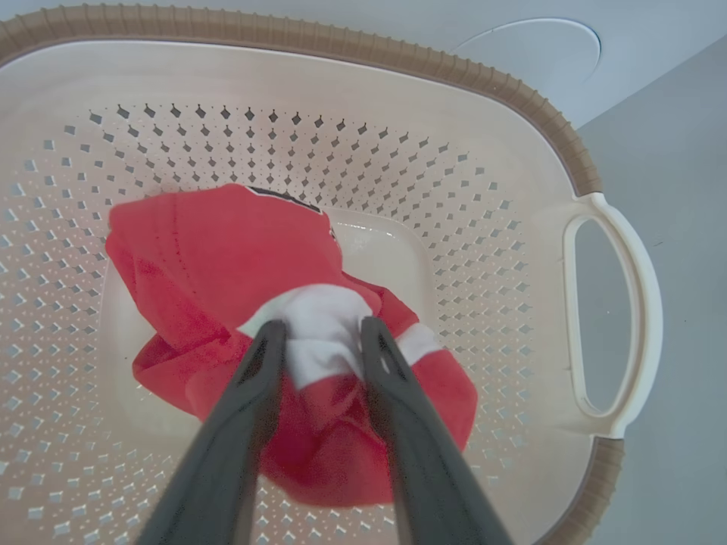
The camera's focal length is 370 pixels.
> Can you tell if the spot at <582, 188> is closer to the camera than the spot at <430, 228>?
yes
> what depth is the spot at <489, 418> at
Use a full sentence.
Measured from the camera, the spot at <489, 418> is 20 cm away.
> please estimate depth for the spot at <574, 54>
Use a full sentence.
Measured from the camera, the spot at <574, 54> is 23 cm away.
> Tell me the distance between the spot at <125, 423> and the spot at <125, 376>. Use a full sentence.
The spot at <125, 423> and the spot at <125, 376> are 3 cm apart.
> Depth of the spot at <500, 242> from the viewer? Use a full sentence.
The spot at <500, 242> has a depth from the camera of 20 cm.
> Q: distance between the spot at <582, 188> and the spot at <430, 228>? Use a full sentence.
The spot at <430, 228> lies at a distance from the spot at <582, 188> of about 10 cm.
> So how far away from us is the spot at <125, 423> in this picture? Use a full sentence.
The spot at <125, 423> sits 23 cm from the camera.
